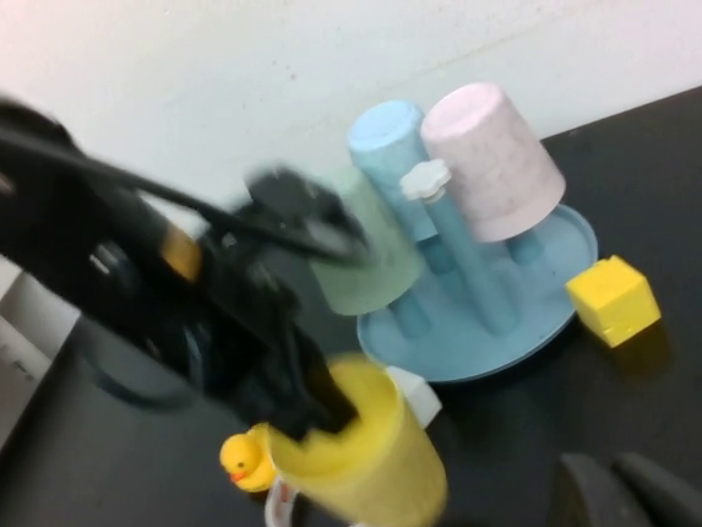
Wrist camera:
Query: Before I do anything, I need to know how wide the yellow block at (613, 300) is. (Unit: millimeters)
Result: Looks like 42mm.
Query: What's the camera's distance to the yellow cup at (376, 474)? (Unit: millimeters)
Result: Looks like 341mm.
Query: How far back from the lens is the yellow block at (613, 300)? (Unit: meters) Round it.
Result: Depth: 0.42m.
